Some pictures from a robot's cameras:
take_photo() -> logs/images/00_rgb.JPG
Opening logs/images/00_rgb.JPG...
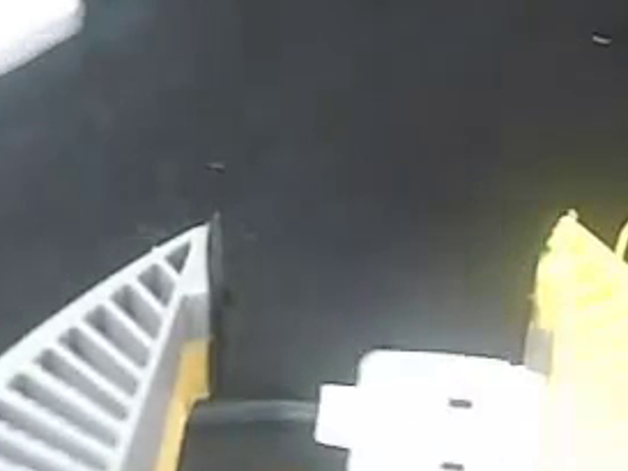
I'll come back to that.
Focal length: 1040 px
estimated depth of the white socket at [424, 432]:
20.9 cm
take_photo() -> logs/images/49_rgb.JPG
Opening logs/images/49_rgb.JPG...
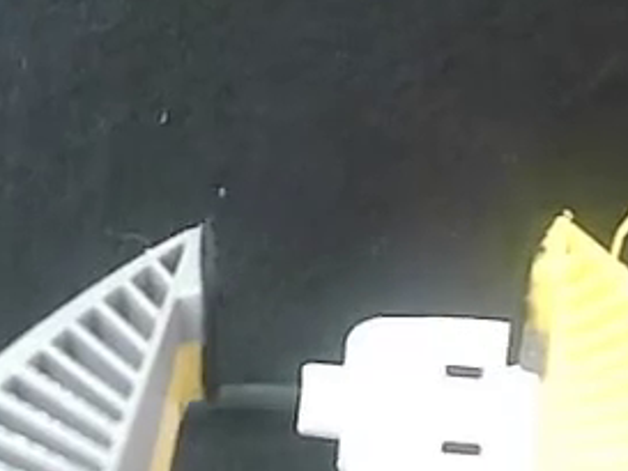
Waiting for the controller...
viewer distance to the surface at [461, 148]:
20.5 cm
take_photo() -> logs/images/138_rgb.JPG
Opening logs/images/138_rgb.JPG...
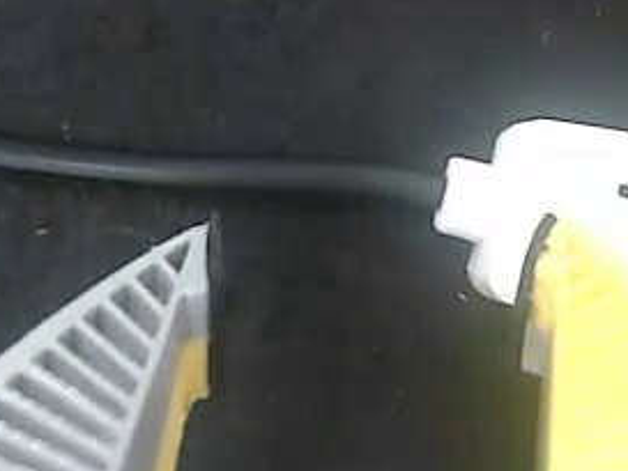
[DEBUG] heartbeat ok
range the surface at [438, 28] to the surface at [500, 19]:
1.1 cm
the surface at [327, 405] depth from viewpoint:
16.5 cm
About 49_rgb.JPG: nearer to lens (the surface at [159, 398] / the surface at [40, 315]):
The surface at [159, 398]
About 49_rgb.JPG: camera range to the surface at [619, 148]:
21.1 cm
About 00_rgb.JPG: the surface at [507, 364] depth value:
22.9 cm
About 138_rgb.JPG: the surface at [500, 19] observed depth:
17.0 cm
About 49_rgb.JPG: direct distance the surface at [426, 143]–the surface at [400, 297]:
3.1 cm
